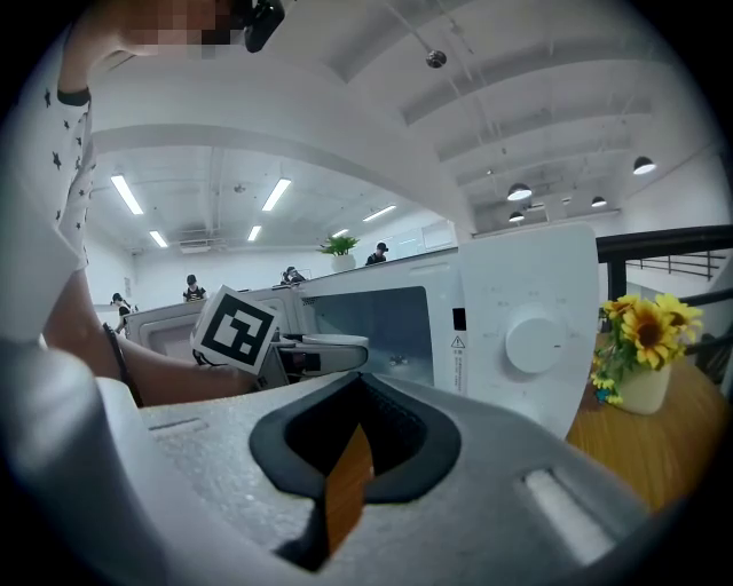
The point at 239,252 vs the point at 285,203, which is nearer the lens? The point at 285,203.
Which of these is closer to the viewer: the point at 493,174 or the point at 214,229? The point at 493,174.
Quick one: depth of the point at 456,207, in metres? 3.75m.
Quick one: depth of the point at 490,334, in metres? 0.11m.
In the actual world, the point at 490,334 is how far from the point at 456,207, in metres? 4.71m.
